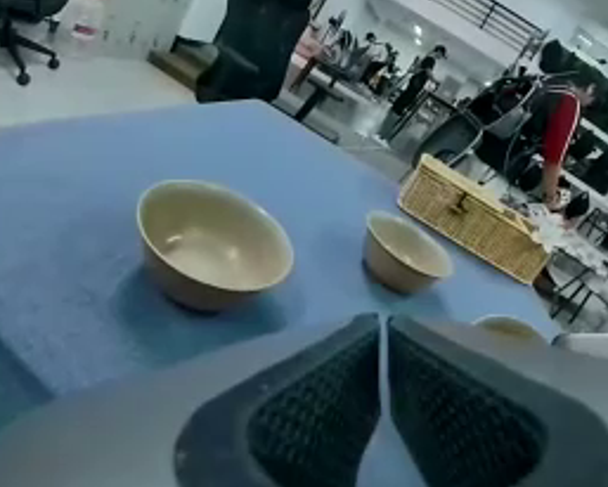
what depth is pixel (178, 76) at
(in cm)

I'd say 293.9 cm.

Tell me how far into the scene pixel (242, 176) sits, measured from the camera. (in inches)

Its depth is about 18.7 in.

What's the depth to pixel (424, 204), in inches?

The camera is 25.1 in from pixel (424, 204).

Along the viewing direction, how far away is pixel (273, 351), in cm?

It's 9.9 cm away.

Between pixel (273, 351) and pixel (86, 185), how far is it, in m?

About 0.288 m, straight-line.

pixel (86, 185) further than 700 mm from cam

Nope.

